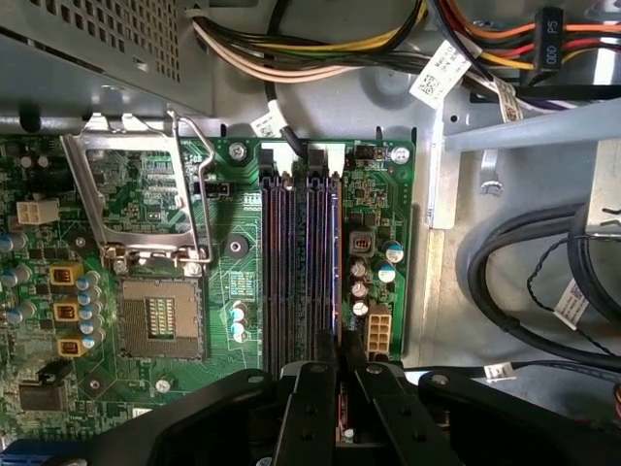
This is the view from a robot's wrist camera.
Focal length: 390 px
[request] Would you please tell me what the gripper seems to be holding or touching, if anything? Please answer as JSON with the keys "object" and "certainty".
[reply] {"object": "what looks like a thin memory module, seen edge-on between the fingertips at the memory slots", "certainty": "fairly likely, but the fingers hide much of it"}
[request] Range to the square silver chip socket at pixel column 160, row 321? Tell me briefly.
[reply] Approximately 18.8 cm.
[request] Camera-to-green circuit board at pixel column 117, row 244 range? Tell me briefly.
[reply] 17.8 cm or so.
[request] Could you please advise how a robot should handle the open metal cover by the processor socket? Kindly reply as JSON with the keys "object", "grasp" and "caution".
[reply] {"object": "open metal cover by the processor socket", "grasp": "hold the frame lightly by its edge and swing it gently on its hinge", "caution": "do not force it, and keep the fingers off the exposed socket contacts"}
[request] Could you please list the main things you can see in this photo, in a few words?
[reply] Green motherboard, CPU socket, metal socket cover, memory slots, cables, white labels, metal case, black gripper
